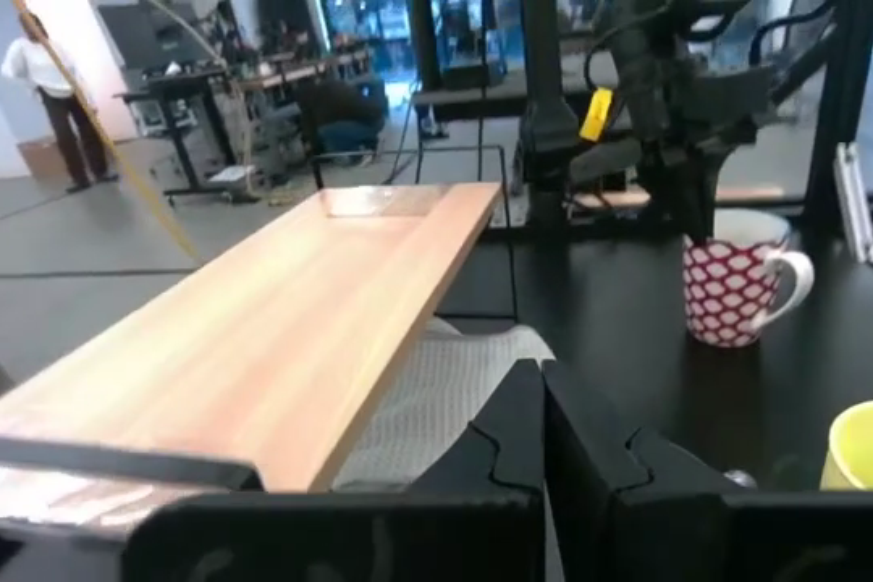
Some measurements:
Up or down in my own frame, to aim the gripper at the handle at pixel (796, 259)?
down
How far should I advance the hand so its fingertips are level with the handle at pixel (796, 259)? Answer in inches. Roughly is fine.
12 in
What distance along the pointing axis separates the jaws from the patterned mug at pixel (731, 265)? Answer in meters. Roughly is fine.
0.32 m
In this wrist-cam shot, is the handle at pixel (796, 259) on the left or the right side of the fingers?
right
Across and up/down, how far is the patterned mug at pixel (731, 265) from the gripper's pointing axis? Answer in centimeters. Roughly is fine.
right by 18 cm; down by 7 cm
